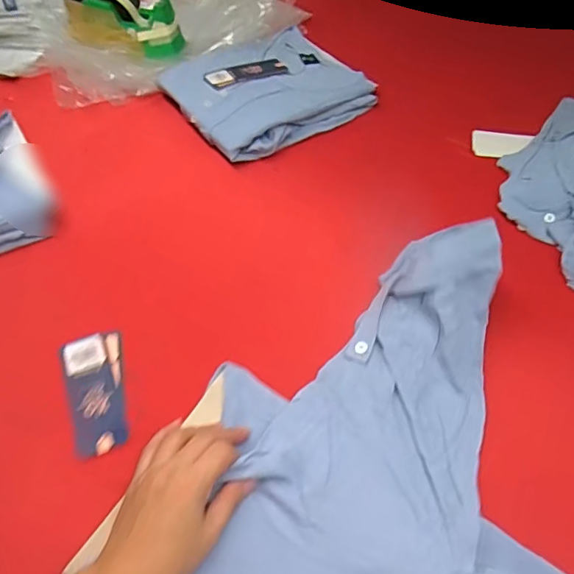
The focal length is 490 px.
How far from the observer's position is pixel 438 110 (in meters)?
0.717

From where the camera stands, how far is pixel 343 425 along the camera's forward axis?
0.426m

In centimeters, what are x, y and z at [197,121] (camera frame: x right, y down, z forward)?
(-12.1, -22.4, 66.5)

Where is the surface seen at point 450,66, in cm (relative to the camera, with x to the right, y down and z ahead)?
(29.5, -39.7, 88.8)

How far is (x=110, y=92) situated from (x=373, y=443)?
62.5 cm

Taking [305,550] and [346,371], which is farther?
[346,371]

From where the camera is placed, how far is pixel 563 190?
56.6cm

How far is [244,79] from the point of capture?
70.9 centimetres

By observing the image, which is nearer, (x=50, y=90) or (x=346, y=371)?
(x=346, y=371)

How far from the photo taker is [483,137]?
2.190 feet

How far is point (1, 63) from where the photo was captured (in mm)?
787

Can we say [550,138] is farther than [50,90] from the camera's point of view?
No

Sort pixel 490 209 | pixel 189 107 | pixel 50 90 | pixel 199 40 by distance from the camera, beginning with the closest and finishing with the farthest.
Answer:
pixel 490 209
pixel 189 107
pixel 50 90
pixel 199 40

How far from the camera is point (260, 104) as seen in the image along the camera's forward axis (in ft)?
2.215

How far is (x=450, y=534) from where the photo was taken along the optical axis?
1.191 feet

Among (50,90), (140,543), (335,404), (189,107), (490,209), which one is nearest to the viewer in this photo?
(140,543)

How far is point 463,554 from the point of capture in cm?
35.2

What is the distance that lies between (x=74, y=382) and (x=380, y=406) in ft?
0.938

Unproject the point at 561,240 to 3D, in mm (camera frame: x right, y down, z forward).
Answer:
(303, -51, 542)

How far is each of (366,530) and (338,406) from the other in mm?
105

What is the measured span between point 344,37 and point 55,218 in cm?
60.8

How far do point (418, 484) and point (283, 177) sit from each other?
1.324 ft

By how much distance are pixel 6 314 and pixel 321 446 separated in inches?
13.82
